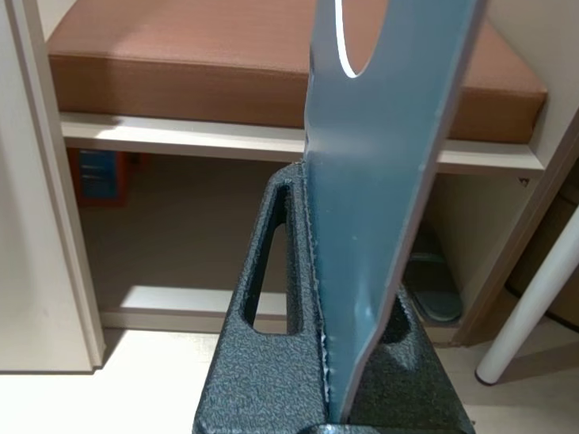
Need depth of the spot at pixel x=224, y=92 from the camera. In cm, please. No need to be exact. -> 69 cm
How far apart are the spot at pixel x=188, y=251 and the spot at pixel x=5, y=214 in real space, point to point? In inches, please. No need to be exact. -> 17 in
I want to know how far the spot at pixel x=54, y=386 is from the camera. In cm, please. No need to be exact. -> 85 cm
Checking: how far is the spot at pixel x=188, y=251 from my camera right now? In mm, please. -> 1034 mm
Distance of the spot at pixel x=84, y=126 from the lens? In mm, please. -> 679 mm
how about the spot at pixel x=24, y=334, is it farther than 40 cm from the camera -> Yep
